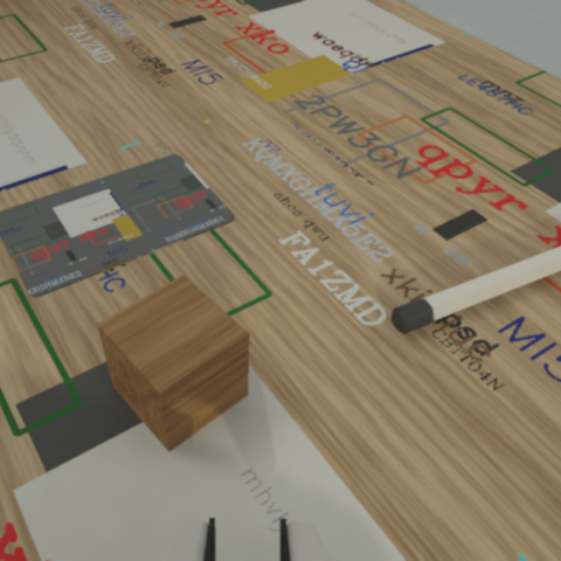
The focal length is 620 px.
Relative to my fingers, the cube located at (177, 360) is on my left.
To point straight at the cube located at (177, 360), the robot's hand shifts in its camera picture up.
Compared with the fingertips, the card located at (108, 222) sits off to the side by 5.7 centimetres left.
